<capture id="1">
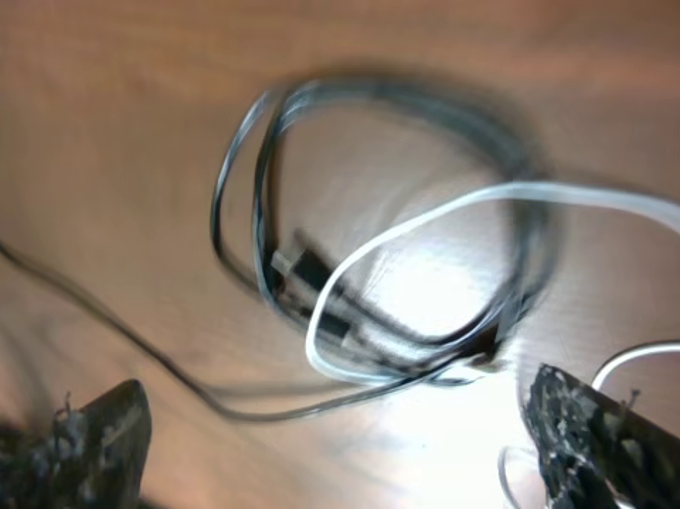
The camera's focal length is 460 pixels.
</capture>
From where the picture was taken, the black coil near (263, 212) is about 26 cm away.
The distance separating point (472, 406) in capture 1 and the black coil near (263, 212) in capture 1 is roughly 16 cm.
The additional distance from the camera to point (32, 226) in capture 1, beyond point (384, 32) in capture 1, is 17 cm.
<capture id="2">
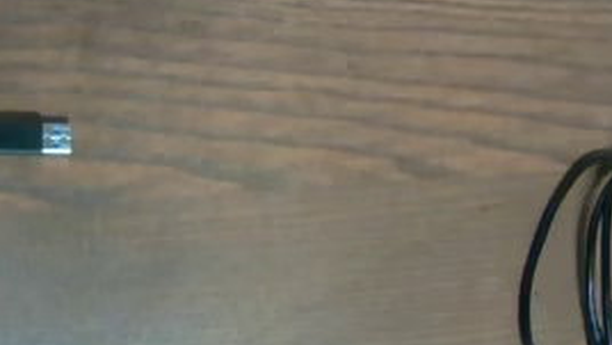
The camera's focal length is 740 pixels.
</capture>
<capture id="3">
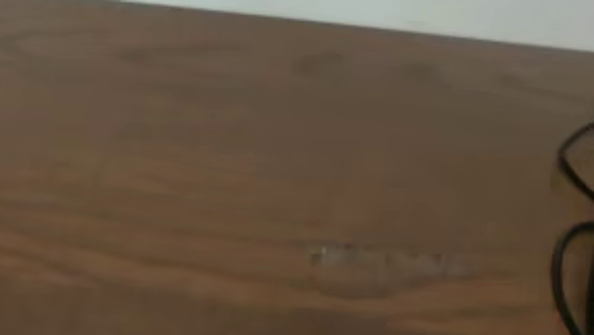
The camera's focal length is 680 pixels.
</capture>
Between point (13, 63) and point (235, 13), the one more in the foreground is point (13, 63).
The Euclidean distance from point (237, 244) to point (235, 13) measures 31 cm.
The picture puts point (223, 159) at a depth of 42 cm.
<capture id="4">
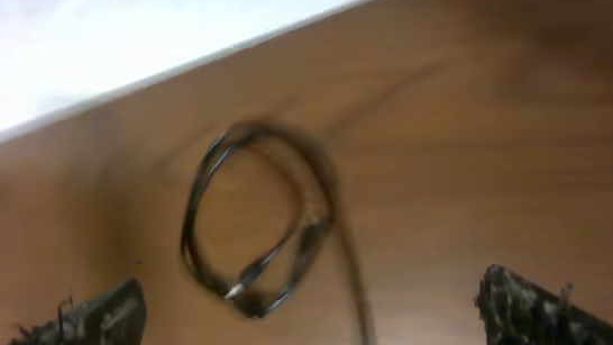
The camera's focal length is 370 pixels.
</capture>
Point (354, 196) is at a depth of 27 cm.
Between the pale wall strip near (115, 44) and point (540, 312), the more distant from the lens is the pale wall strip near (115, 44).
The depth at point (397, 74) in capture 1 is 21 cm.
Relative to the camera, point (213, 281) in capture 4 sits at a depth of 33 cm.
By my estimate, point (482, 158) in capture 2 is 40 cm from the camera.
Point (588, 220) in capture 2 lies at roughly 42 cm from the camera.
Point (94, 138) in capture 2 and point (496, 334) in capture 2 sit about 22 cm from each other.
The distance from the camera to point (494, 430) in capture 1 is 25 cm.
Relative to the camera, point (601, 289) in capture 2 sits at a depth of 41 cm.
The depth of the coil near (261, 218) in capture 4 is 31 cm.
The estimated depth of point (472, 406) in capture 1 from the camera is 25 cm.
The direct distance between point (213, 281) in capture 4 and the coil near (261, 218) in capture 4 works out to 8 cm.
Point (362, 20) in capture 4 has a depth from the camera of 28 cm.
